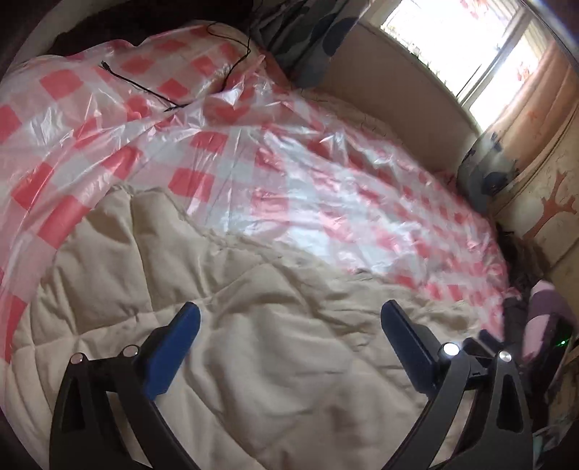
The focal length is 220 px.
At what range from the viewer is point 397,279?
325 millimetres

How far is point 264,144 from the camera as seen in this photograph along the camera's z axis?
0.394m

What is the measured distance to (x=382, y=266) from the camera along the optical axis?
1.088 feet

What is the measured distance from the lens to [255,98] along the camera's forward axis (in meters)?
0.424

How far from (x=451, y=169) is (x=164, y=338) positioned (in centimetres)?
146.2

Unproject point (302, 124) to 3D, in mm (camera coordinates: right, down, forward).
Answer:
(30, -287, 492)

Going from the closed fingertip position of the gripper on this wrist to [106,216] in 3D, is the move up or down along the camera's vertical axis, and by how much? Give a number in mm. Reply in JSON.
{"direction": "up", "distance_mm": 54}

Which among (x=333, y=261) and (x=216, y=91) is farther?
(x=216, y=91)

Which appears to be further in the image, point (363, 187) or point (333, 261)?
point (363, 187)

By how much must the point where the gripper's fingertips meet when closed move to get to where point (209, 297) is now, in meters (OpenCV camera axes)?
(-0.053, 0.002, 0.007)

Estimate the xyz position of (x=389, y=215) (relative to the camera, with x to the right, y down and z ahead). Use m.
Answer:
(0.220, -0.058, 0.461)

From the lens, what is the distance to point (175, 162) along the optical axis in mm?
266

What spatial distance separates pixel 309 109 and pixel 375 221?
37.2cm

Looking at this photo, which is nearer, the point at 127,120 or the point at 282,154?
the point at 127,120

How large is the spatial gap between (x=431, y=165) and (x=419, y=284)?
3.316ft

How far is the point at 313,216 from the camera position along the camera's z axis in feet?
1.110

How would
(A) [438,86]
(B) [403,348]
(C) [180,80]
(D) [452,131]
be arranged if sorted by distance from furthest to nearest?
1. (D) [452,131]
2. (A) [438,86]
3. (C) [180,80]
4. (B) [403,348]

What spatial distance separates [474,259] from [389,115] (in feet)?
2.357

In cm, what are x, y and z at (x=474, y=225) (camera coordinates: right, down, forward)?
(81.1, -7.0, 73.4)

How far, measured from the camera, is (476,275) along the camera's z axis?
556 millimetres

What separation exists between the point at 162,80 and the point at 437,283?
700 millimetres

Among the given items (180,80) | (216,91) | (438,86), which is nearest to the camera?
(180,80)

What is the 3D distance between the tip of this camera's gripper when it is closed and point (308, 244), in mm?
168

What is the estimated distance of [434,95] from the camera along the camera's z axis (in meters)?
0.720

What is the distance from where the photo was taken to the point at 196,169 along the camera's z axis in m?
0.281

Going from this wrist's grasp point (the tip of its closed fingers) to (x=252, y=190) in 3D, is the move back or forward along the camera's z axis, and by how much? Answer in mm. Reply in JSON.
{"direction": "forward", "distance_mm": 179}

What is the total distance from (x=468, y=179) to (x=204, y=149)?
4.152 feet
